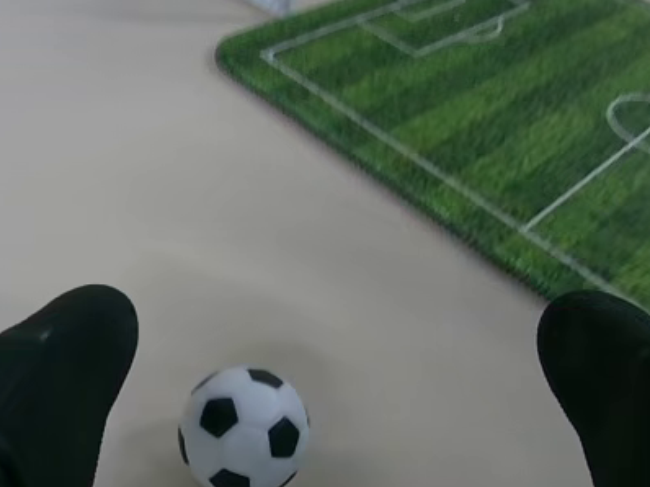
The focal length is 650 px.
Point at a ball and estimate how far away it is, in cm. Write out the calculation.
Position in the image: (244, 430)
Endpoints: (182, 416), (305, 449)
Apparent span = sqrt((305 - 182)^2 + (449 - 416)^2) = 127 px
Actual span ≈ 2.1 cm
Distance from the camera = focal length * actual span / apparent span = 650 * 2.1 / 127 = 10.7 cm
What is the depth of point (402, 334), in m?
0.144
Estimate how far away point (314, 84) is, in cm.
21.1
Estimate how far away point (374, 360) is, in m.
0.138
